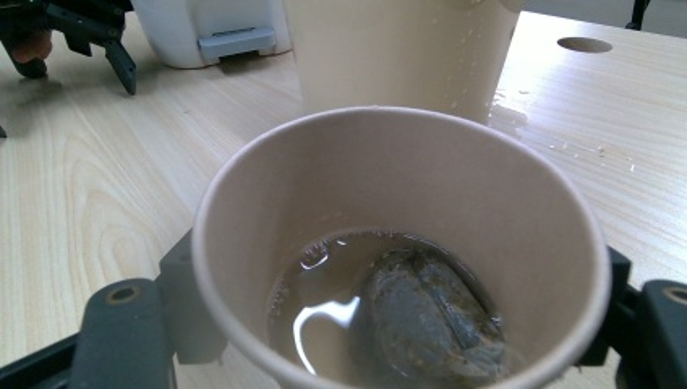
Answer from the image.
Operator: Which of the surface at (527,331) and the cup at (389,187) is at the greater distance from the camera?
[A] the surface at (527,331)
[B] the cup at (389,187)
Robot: [B] the cup at (389,187)
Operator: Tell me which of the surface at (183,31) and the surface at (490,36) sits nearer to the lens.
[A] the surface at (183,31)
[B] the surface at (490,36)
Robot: [B] the surface at (490,36)
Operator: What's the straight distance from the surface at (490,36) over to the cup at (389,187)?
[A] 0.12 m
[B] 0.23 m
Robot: [A] 0.12 m
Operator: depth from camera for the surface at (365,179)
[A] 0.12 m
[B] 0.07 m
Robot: [A] 0.12 m
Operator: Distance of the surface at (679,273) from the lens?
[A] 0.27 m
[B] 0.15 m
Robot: [B] 0.15 m
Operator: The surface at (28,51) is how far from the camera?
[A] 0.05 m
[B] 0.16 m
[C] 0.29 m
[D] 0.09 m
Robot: [C] 0.29 m
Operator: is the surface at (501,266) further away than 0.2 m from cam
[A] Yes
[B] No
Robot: [B] No
